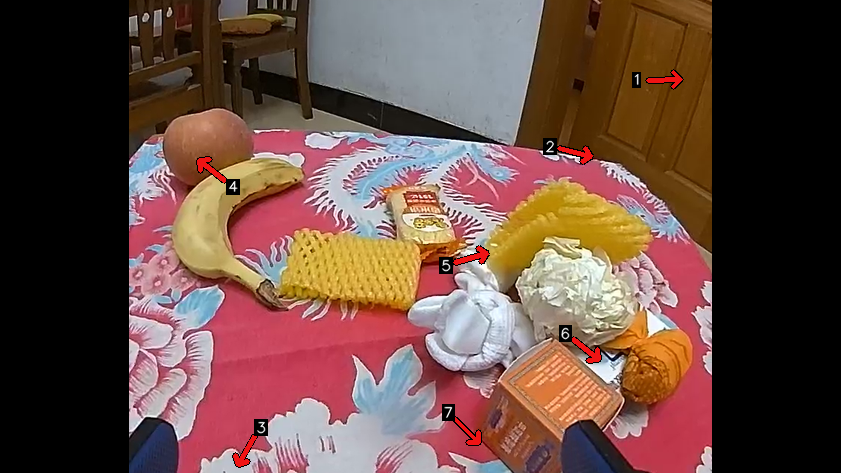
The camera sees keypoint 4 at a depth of thirty-three centimetres.
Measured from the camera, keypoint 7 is twenty-one centimetres away.
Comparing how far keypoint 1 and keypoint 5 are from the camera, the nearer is keypoint 5.
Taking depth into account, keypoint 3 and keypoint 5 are nineteen centimetres apart.
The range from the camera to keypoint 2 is one hundred eighty-one centimetres.
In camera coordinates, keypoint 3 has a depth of eighteen centimetres.
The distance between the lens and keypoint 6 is twenty-four centimetres.
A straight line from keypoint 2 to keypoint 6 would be one hundred seventy-three centimetres long.
